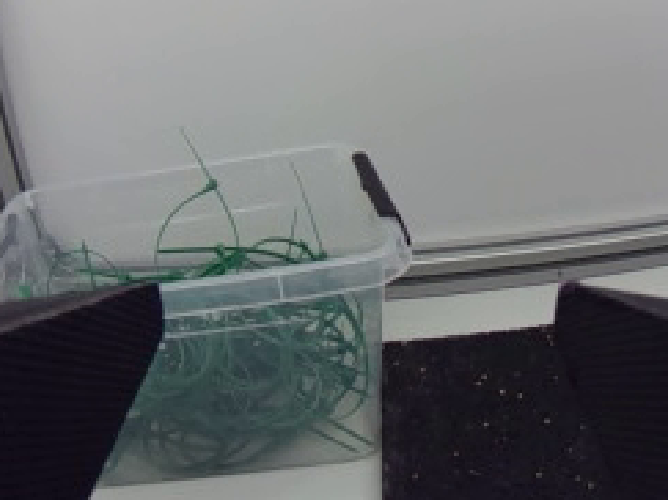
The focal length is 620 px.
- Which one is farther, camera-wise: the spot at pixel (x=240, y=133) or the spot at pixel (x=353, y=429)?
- The spot at pixel (x=240, y=133)
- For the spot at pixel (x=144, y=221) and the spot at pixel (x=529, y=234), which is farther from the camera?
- The spot at pixel (x=529, y=234)
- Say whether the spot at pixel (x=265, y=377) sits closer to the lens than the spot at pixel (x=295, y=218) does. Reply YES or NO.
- YES
